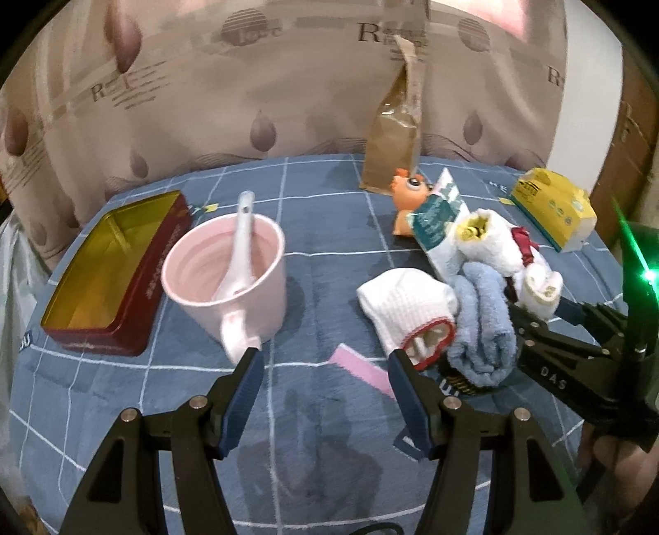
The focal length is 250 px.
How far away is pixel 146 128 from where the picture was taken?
0.338 m

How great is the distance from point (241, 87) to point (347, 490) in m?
0.552

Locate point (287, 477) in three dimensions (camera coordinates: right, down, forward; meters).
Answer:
(-0.025, 0.128, 0.130)

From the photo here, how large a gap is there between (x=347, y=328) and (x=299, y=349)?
0.044 meters

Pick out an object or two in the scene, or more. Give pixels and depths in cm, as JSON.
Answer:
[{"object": "pink mug", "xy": [231, 268], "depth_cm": 20.6}, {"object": "open red tin", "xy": [111, 264], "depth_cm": 27.9}, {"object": "orange toy", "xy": [408, 194], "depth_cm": 24.6}]

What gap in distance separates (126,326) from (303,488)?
19.6cm

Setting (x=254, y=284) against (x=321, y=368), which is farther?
(x=321, y=368)

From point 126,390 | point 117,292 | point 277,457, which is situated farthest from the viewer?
point 117,292

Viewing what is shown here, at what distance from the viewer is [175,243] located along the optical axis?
0.913ft

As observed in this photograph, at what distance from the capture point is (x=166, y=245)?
258 mm

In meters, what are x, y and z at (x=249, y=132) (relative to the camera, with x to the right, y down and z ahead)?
(-0.144, -0.289, 0.406)

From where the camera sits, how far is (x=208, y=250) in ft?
0.663

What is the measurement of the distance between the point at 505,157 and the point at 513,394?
1.841ft

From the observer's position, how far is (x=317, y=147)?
1.473 feet

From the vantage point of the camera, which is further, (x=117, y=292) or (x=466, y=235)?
(x=117, y=292)

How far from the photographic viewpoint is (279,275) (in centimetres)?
17.0

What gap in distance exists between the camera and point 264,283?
153 mm

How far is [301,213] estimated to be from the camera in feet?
1.056
